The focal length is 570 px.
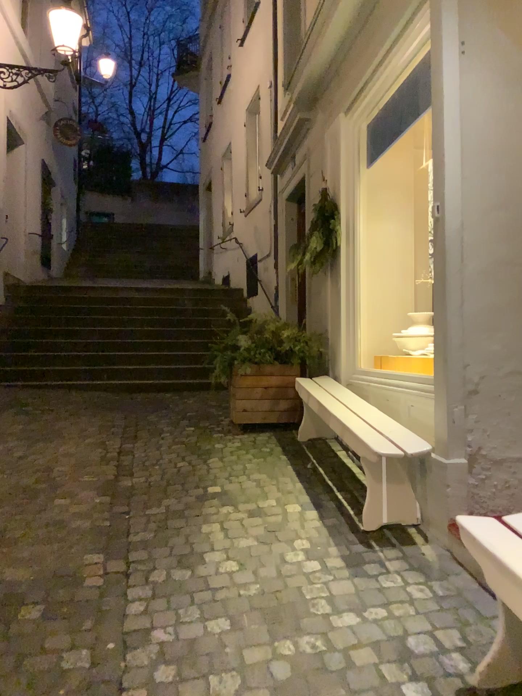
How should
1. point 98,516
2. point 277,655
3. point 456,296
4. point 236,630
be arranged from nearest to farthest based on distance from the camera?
1. point 277,655
2. point 236,630
3. point 456,296
4. point 98,516

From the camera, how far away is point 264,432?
14.7 ft

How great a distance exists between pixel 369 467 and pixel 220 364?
85.5 inches

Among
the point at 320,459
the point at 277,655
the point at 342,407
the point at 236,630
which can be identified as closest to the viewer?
the point at 277,655

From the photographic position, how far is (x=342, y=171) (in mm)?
4266

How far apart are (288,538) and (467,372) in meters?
1.14

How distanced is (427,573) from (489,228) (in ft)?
5.03

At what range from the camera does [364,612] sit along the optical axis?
2.06 meters

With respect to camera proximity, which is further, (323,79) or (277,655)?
(323,79)

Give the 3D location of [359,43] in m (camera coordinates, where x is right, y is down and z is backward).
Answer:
(0.65, -1.96, -3.77)

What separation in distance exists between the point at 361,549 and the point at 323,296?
7.97 ft

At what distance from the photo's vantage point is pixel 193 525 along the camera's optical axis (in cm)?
287

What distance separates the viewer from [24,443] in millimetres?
4277

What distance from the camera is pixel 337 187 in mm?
4332

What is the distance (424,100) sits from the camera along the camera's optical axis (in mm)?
3318

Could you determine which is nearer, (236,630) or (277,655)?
(277,655)

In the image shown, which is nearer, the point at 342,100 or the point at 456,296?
the point at 456,296

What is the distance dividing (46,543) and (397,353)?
2.70m

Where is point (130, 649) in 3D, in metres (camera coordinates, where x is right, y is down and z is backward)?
(-0.43, 1.03, -1.91)

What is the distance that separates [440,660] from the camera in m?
1.77

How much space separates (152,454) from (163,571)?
1.67 meters

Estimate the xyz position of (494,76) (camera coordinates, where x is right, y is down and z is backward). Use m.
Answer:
(1.09, -1.23, -2.66)

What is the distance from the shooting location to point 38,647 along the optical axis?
1915mm
